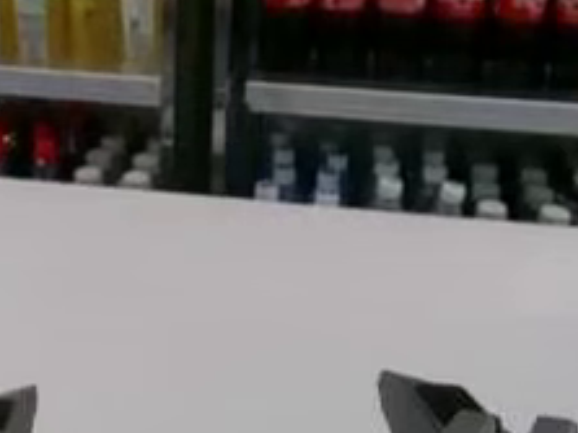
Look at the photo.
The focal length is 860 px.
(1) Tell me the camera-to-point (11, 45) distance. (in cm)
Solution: ~112.7 cm
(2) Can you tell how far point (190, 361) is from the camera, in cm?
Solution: ~45.2 cm
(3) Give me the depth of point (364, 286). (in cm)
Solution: ~53.5 cm
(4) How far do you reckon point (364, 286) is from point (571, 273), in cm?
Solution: ~13.7 cm
